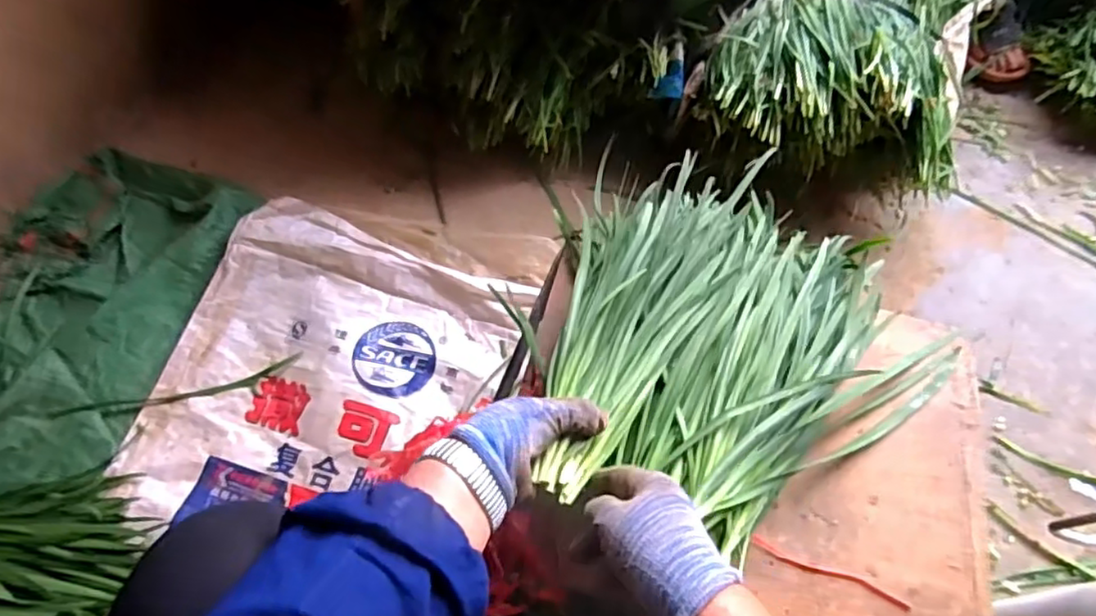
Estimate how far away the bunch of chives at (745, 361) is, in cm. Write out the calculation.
Edge pixels: (568, 503), (838, 236)
Real span ≈ 36.4 cm
Span in the image = sqrt((838 - 568)^2 + (503 - 236)^2) = 380 px
Focal length ≈ 650 px
Distance from the camera = focal length * real span / span in the image = 650 * 36.4 / 380 = 62.3 cm
